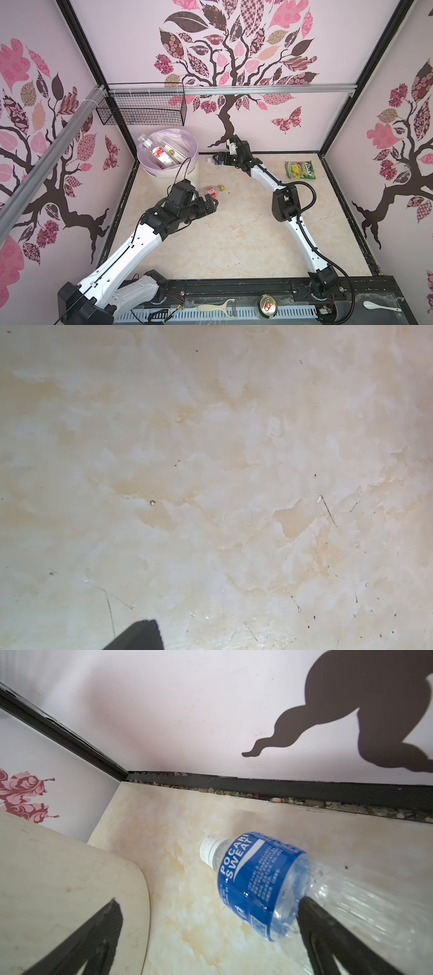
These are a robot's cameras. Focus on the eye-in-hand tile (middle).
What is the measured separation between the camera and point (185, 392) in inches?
11.41

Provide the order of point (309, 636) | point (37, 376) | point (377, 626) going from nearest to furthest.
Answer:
point (37, 376)
point (309, 636)
point (377, 626)

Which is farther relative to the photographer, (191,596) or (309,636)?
(309,636)

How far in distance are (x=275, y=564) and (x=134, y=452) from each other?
0.142 m

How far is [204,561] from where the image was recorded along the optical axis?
0.301m

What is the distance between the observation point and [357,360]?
0.342 m

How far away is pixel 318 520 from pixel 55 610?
0.650 feet

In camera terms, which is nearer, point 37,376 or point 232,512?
point 37,376

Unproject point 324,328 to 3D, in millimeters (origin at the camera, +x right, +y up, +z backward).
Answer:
(101, 144, -327)

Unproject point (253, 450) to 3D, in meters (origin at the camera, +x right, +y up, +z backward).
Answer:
(0.032, 0.029, -0.310)

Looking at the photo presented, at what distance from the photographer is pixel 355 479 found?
1.140 ft

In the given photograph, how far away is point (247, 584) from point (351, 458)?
148 mm

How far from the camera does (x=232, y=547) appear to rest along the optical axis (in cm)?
30.9

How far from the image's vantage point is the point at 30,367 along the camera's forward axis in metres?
0.261

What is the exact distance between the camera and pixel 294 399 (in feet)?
1.051

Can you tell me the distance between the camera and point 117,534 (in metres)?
0.281

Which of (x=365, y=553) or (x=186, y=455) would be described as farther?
(x=365, y=553)

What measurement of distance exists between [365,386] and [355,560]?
0.167 metres

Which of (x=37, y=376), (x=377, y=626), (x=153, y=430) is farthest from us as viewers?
(x=377, y=626)

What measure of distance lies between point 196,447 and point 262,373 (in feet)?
0.272

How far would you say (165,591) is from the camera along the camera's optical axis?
0.294 m

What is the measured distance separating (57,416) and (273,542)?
17.7 centimetres

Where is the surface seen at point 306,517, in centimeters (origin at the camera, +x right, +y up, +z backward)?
(8.2, -2.6, -33.0)
